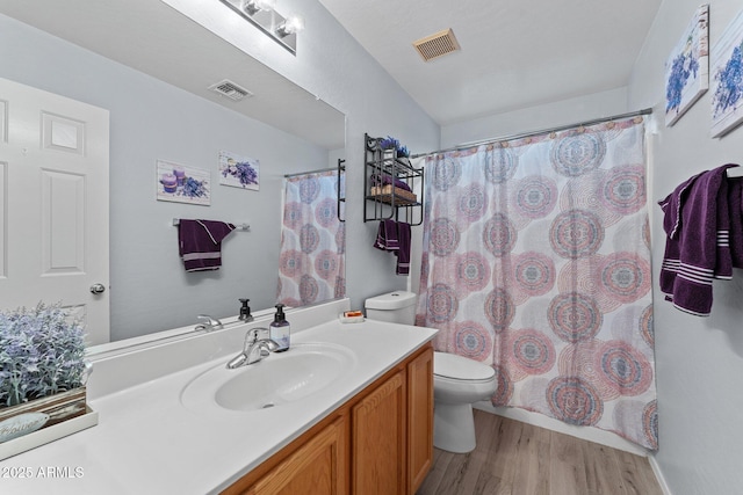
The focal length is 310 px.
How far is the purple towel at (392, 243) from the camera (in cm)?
207.0
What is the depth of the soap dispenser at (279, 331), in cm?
111.8
